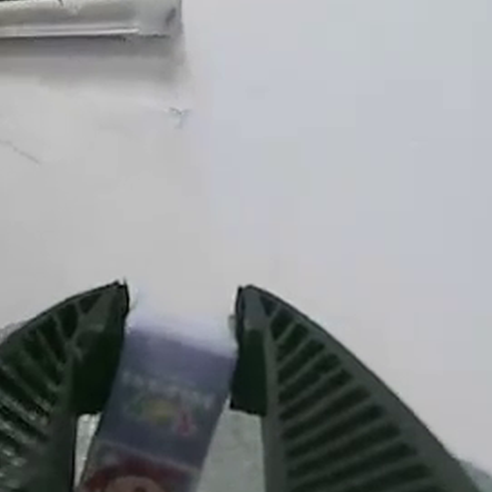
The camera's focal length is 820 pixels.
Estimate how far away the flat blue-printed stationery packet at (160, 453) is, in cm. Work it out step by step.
Physical size: about 1.7 cm
Edge pixels: (95, 433), (203, 466)
Apparent size = sqrt((203 - 95)^2 + (466 - 433)^2) = 113 px
Depth = focal length * physical size / apparent size = 820 * 1.7 / 113 = 12.3 cm
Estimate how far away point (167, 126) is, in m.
0.58
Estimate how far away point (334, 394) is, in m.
0.10
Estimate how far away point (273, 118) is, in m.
0.52
